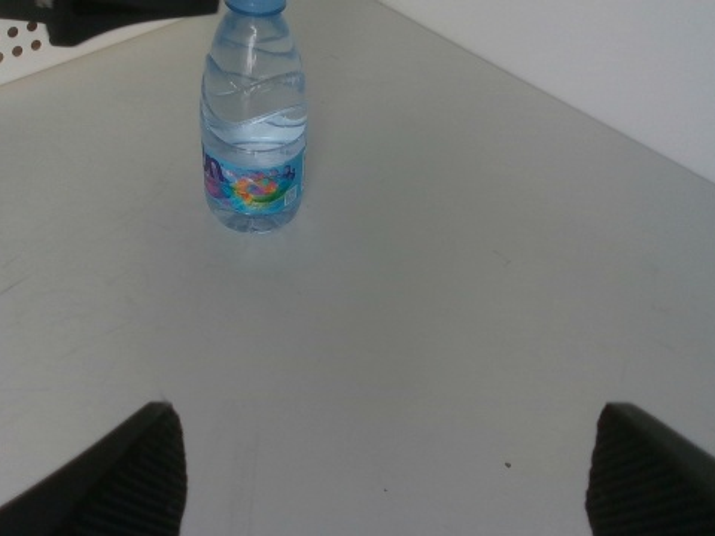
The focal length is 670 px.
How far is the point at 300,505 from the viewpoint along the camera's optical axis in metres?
0.338

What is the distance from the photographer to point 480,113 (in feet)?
1.902

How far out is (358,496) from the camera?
0.344 meters

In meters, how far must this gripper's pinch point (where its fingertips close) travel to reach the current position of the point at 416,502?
0.246

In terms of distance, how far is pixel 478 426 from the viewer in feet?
1.250

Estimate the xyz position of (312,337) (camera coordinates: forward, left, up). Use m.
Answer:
(0.407, 0.027, -0.042)

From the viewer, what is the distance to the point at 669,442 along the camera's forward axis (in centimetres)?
9.9

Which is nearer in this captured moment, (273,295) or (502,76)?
(273,295)

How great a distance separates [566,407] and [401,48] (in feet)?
1.264

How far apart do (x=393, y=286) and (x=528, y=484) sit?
0.147 m

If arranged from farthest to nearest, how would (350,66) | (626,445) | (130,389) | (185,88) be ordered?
(350,66) > (185,88) > (130,389) > (626,445)

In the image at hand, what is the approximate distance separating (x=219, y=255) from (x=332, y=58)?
0.257 m

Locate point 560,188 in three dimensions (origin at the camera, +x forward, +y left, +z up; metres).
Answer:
(0.525, -0.158, 0.062)

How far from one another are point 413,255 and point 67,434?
0.238 m

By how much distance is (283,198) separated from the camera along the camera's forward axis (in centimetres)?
44.1

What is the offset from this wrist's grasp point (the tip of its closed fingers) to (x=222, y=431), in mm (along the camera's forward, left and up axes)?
(240, 78, -55)

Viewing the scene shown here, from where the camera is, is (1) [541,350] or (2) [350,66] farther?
(2) [350,66]

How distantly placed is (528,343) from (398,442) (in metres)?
0.113

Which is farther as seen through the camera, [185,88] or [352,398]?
[185,88]

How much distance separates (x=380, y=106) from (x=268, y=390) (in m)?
0.290

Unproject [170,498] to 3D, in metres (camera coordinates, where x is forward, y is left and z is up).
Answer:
(0.110, 0.030, -0.038)

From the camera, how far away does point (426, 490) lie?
0.351m

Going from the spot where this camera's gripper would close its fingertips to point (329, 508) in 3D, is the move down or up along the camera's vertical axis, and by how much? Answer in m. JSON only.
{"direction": "down", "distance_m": 0.089}

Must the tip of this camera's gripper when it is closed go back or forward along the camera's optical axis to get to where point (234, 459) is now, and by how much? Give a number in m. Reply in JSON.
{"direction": "forward", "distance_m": 0.231}

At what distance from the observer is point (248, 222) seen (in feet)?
1.473

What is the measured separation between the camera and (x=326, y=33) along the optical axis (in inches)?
25.20

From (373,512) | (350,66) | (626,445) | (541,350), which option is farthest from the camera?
(350,66)
